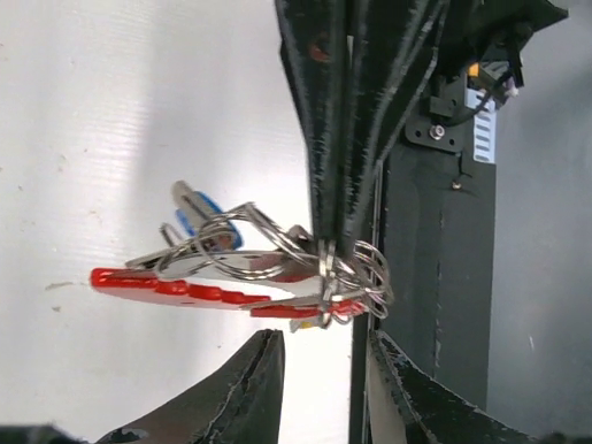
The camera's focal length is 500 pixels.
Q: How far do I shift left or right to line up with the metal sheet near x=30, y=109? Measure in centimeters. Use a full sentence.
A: The arm's lateral step to align the jaws with the metal sheet near x=30, y=109 is 20.7 centimeters left.
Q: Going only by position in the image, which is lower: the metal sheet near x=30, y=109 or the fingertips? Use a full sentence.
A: The fingertips are lower in the image.
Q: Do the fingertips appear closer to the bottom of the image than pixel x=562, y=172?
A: Yes.
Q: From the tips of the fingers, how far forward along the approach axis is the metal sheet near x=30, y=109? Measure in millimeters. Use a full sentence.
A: Only counting the approach direction, the metal sheet near x=30, y=109 is forward of the fingertip plane by 228 millimeters.
